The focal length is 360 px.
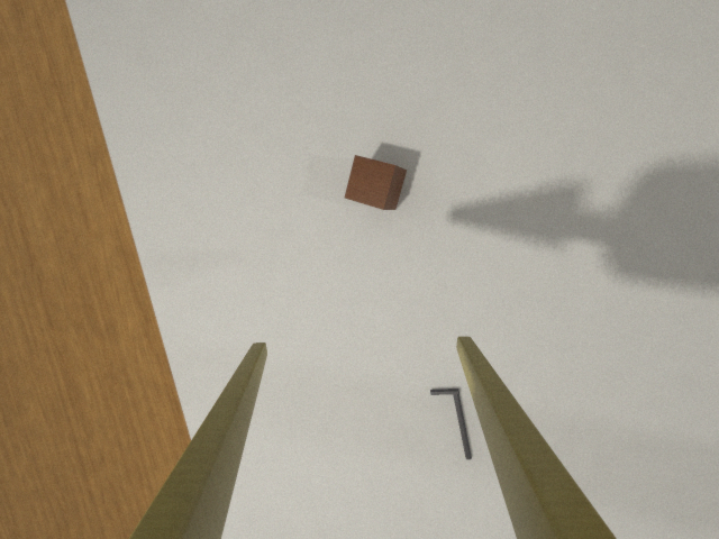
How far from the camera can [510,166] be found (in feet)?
0.91

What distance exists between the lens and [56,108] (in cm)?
144.4

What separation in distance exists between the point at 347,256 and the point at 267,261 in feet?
0.30

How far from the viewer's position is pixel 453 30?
0.915 ft

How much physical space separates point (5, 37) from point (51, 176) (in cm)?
59.8

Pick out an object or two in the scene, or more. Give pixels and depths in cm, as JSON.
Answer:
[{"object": "hex key", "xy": [460, 417], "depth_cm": 31.6}, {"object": "block", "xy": [375, 183], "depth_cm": 28.3}]

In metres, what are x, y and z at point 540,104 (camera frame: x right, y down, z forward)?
(0.132, -0.120, 0.265)

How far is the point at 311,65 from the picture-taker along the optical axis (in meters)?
0.33

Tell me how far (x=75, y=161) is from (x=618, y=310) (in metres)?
1.83

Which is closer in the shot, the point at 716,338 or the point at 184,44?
the point at 716,338

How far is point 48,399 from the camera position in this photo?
5.800ft

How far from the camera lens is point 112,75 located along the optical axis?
416 millimetres

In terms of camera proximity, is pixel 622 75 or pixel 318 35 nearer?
pixel 622 75

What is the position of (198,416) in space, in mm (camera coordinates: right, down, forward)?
(-198, 180, 445)

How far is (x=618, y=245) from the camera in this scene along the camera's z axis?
25.9 cm

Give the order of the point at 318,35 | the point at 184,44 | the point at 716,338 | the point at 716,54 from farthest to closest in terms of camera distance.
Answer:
the point at 184,44 > the point at 318,35 > the point at 716,338 > the point at 716,54

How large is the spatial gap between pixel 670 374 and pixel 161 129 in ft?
1.70

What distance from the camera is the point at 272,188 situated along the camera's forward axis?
0.36m
